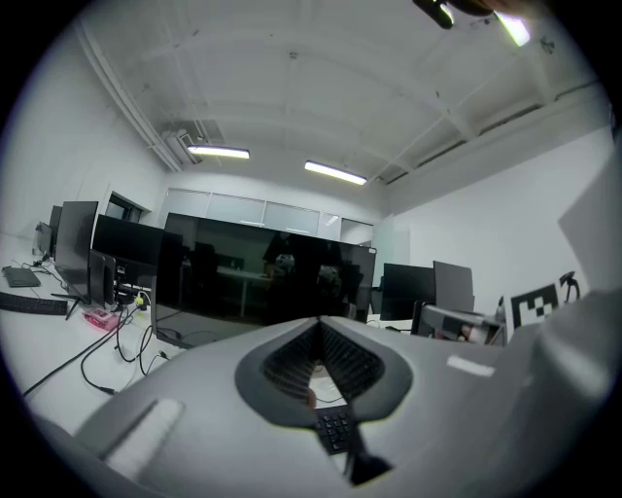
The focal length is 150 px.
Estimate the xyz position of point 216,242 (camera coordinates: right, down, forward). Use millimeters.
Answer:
(-238, -13, 320)

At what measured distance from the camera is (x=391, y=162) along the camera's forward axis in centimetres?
223.8

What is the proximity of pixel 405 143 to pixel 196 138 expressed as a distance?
4.09 m

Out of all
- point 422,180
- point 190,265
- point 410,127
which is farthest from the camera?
point 422,180

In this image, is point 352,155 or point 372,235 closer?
point 352,155

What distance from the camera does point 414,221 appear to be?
257.7 cm

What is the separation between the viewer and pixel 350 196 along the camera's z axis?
3178 millimetres

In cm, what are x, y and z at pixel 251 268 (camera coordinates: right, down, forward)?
(-15.0, 5.1, 33.5)

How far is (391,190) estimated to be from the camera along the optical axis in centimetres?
335.0

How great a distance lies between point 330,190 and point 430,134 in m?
2.22

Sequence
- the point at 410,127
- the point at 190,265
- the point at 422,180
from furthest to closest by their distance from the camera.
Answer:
the point at 422,180 > the point at 410,127 > the point at 190,265

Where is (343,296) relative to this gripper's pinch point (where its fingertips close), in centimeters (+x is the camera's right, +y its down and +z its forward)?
(7.4, 7.9, 27.5)

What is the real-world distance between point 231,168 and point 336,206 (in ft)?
7.75

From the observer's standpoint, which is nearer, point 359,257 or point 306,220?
point 359,257

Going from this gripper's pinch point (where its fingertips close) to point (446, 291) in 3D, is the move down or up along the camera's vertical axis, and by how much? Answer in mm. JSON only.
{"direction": "down", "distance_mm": 157}

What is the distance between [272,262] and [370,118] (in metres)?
2.76

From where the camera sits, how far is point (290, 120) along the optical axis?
6.254 ft

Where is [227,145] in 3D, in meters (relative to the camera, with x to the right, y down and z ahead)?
(-1.864, -2.236, 2.543)

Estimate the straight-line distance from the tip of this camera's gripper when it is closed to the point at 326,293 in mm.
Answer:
273

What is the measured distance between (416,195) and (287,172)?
274.6 cm

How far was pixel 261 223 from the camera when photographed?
2673mm

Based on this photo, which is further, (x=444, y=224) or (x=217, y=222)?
(x=444, y=224)

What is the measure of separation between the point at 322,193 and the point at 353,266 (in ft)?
9.47

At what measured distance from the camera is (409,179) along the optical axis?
279.7cm

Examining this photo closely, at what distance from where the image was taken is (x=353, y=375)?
0.225ft

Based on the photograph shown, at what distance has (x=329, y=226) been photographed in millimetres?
3035

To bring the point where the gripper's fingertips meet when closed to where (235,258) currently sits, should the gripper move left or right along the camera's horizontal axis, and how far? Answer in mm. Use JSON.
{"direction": "left", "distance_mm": 195}
